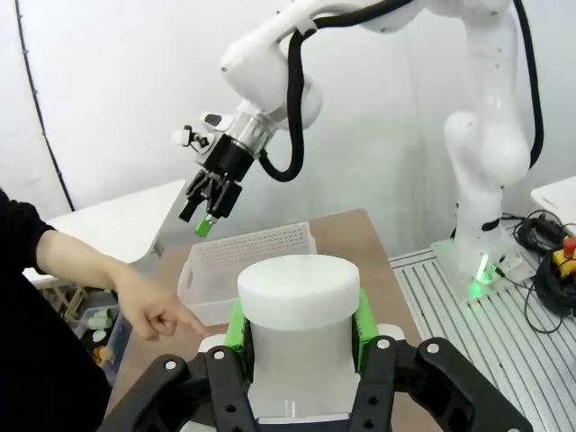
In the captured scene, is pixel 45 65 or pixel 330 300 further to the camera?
pixel 45 65

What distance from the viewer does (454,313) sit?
0.685 m

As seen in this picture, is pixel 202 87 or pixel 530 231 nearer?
pixel 530 231

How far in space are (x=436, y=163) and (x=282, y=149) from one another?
76.6cm

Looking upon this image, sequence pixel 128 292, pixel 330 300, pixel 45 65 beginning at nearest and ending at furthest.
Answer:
1. pixel 330 300
2. pixel 128 292
3. pixel 45 65

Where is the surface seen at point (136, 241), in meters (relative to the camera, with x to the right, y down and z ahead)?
(-0.502, 0.073, 1.003)

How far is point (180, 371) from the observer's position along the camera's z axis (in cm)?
9.4

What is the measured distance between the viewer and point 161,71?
4.052 ft

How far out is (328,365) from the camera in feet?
0.404

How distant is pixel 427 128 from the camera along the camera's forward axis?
139.2cm

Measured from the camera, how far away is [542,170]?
130.1 centimetres

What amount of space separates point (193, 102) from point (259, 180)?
477 mm

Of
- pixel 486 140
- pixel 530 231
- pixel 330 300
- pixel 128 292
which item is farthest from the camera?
pixel 530 231

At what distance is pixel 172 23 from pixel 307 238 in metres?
1.073

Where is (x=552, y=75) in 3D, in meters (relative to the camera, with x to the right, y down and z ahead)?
(1.232, -0.672, 1.037)

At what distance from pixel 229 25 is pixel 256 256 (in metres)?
0.959

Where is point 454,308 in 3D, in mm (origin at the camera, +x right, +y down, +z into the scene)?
(405, 214, 696)

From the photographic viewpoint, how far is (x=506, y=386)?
0.489m

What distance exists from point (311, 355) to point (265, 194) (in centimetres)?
145.9

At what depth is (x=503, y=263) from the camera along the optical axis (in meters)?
0.708

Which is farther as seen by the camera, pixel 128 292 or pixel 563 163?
pixel 563 163

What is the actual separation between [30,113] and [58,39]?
44.8 cm

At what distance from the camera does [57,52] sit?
1143 millimetres
